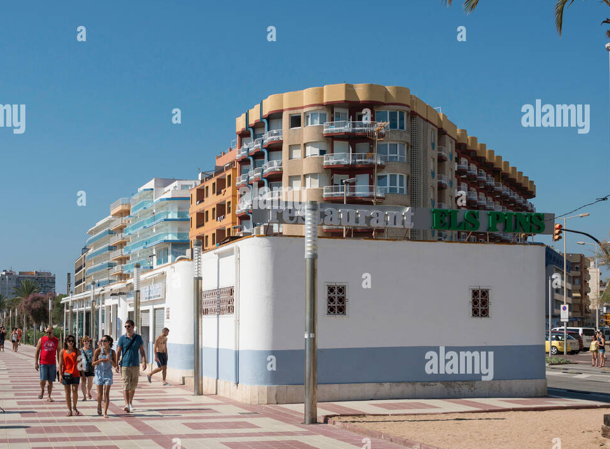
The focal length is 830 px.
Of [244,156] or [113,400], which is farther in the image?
[244,156]

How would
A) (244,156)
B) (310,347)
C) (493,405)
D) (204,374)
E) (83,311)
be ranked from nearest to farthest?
1. (310,347)
2. (493,405)
3. (204,374)
4. (83,311)
5. (244,156)

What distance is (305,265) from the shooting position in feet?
55.0

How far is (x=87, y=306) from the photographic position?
5749 cm

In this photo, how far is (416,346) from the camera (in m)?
21.2

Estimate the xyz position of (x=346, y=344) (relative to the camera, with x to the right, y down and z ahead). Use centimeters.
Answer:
(103, 296, 2050)

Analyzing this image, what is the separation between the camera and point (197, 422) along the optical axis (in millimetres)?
16210

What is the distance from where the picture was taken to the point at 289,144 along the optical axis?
7110 centimetres

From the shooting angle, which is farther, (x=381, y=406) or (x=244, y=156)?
(x=244, y=156)

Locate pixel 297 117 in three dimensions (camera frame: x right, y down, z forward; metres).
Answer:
(-0.66, -9.16, 71.20)

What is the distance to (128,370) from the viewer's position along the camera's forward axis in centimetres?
1763

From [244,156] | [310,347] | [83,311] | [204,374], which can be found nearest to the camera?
[310,347]

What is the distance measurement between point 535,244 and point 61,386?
15527 millimetres

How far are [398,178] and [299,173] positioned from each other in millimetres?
8294

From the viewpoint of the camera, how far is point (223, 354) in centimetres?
2210

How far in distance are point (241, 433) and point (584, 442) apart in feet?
18.5

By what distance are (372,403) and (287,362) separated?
7.31ft

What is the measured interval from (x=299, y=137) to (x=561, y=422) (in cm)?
5534

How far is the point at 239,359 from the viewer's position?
20.8m

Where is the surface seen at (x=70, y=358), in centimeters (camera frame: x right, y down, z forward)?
(-501, 287, 1757)

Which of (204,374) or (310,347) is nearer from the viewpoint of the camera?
(310,347)

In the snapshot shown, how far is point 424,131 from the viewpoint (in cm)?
7256

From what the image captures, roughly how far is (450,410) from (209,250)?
875 cm
